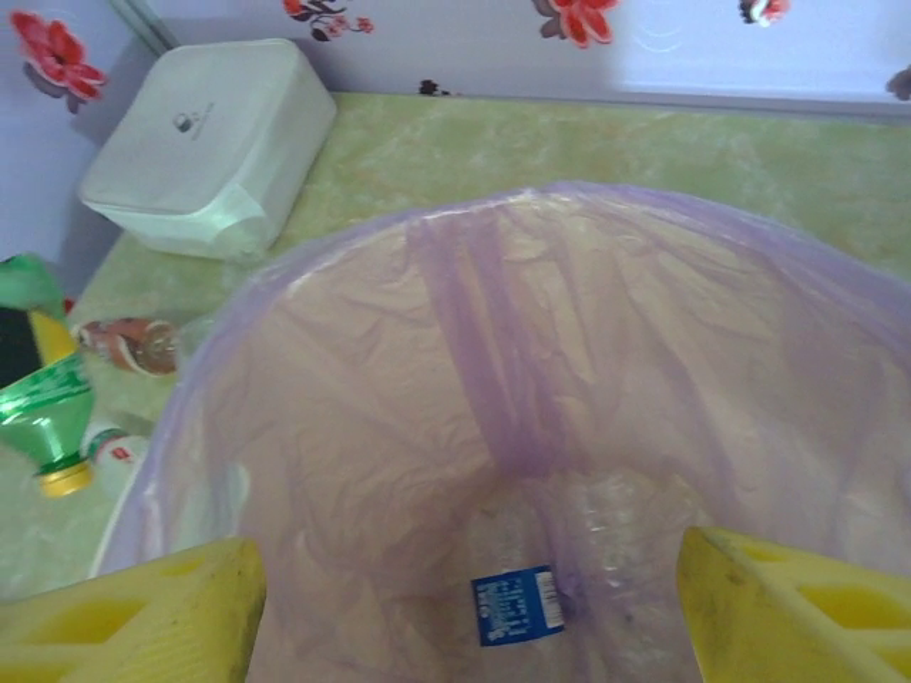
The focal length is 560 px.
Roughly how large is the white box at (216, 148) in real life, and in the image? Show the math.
Real size ≈ 29.0 cm
Opposite edges: (154, 248), (284, 41)
Size in pixels = √((284 − 154)² + (248 − 41)²) = 244 px
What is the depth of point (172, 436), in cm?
17.9
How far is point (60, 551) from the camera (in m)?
0.55
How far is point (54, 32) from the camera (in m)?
0.68
